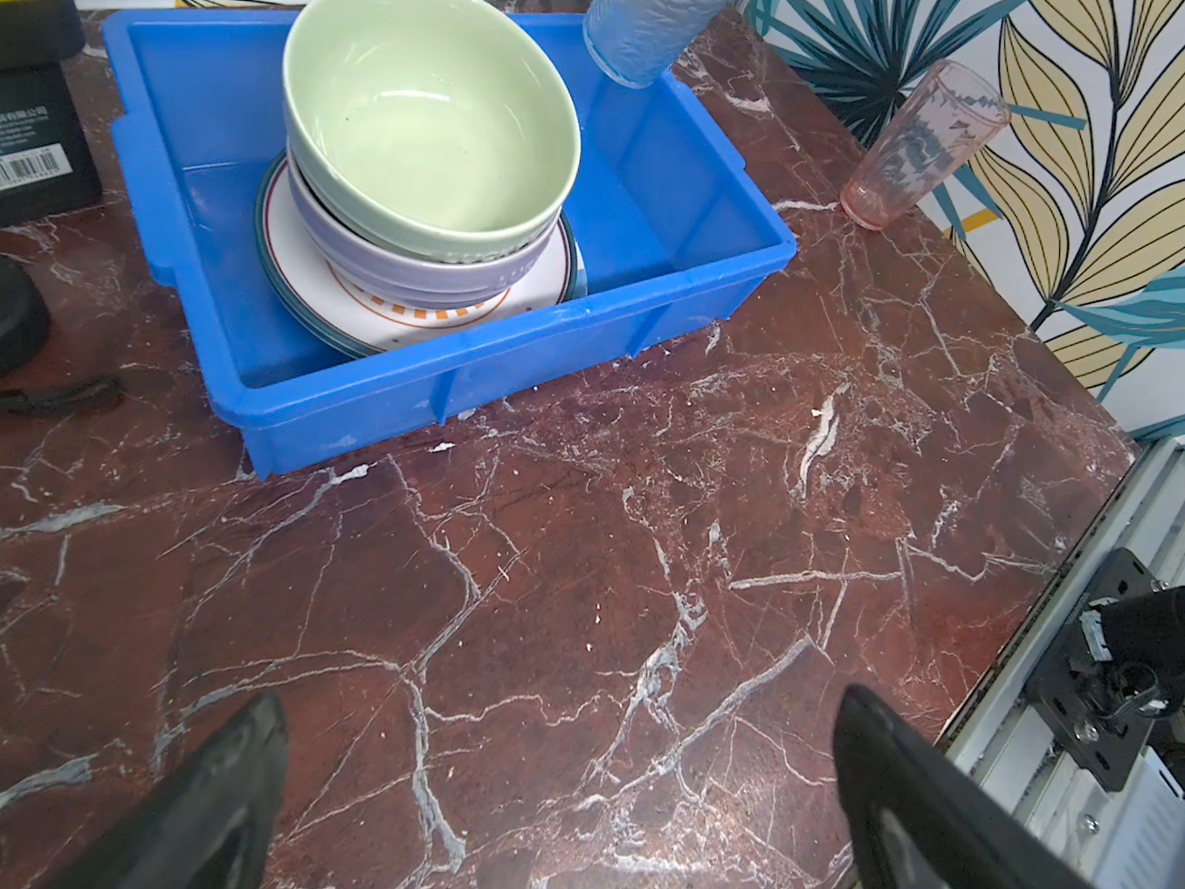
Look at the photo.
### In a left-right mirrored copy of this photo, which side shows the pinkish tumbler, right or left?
left

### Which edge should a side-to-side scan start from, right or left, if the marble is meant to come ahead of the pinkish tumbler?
left

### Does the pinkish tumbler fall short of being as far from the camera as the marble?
no

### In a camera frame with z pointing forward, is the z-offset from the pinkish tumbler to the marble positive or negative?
negative

